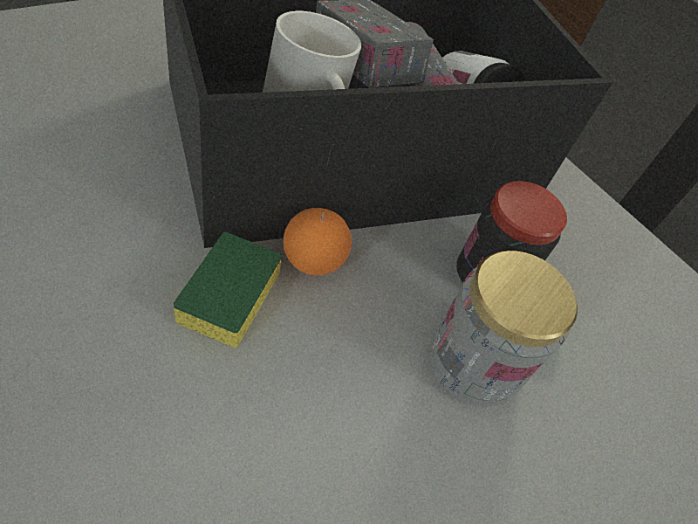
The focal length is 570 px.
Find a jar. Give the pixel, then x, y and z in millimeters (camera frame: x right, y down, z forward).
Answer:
(515, 225), at (142, -31, 487)

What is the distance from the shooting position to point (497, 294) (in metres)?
0.420

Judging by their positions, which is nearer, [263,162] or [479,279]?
[479,279]

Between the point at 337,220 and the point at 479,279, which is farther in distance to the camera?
the point at 337,220

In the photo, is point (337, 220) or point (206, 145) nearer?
point (206, 145)

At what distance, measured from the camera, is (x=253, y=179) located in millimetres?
491

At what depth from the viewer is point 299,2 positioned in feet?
2.124

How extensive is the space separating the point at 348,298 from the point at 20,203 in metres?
0.323

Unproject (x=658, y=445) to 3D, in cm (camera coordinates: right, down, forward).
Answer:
(27.2, 16.2, 50.0)

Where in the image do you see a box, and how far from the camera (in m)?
[382, 43], 0.519 m

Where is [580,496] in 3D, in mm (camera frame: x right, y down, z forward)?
(187, 189, 459)

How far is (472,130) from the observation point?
527mm

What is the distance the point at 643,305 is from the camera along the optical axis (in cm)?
60.0

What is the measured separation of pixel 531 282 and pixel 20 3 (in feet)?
7.795

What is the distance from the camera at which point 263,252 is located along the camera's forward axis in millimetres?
514

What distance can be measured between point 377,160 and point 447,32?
0.321 metres

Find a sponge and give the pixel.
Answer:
(228, 289)

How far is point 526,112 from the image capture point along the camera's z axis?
53.0 cm

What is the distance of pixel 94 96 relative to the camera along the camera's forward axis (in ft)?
2.122

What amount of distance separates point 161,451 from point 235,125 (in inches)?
9.92
